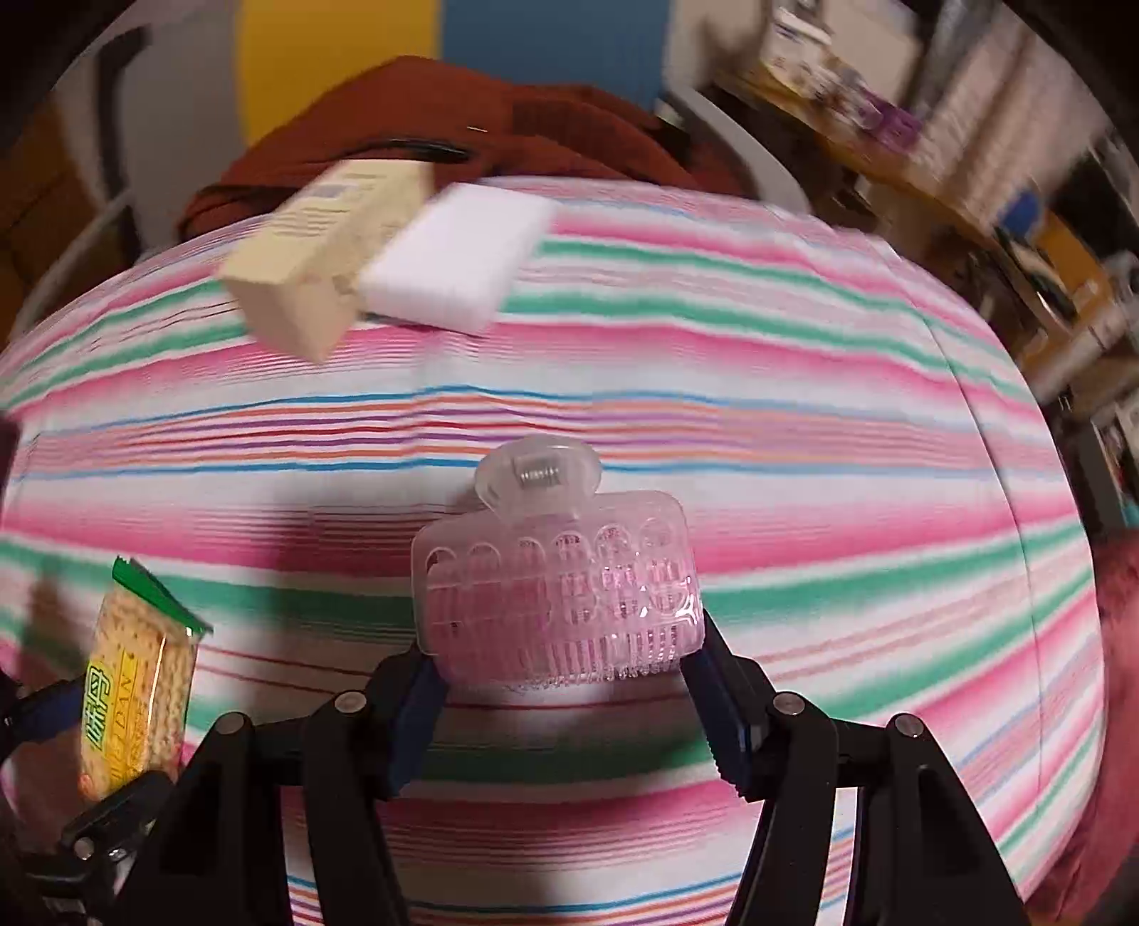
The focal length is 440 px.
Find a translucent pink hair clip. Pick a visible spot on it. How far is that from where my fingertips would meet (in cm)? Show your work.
Where the fingertips would meet: pixel (571, 621), depth ≈ 12.9 cm
Translucent pink hair clip: pixel (559, 591), depth ≈ 9.0 cm
Forward = object depth - fingertip depth = 9.0 - 12.9 = -3.9 cm
Right of the fingertips ≈ -0.3 cm
Down from the fingertips ≈ -1.8 cm
Distance = √(forward² + right² + down²) = √((-3.9)² + (-0.3)² + (-1.8)²) = 4.3 cm
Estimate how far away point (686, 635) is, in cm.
8.8
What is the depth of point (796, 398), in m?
0.174
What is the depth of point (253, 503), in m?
0.133
